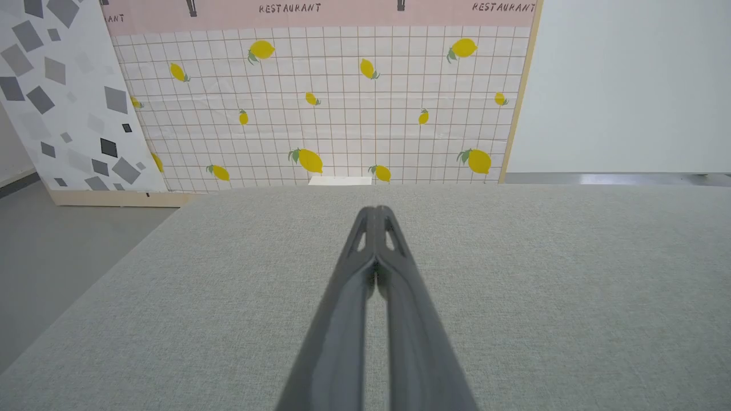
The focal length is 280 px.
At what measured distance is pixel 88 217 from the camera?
3.633ft

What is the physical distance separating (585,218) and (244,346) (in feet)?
1.391

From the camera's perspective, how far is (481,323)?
0.232 metres

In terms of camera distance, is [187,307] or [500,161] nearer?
[187,307]

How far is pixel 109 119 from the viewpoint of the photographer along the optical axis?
93.3 centimetres

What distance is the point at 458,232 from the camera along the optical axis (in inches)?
13.39

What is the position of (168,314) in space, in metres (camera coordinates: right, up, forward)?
(-0.188, -0.114, 0.258)

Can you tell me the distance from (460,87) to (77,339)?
37.25 inches

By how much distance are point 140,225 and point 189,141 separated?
40.8 cm

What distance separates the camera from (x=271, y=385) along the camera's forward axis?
200 mm

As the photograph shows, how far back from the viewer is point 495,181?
974mm

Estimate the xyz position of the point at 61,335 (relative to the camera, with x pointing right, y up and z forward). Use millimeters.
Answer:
(-289, -135, 246)

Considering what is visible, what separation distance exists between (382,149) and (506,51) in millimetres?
465

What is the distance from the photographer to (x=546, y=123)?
107.0cm

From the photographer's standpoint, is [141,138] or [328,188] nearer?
[328,188]

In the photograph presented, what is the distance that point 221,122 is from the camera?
93.1 centimetres

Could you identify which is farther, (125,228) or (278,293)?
(125,228)
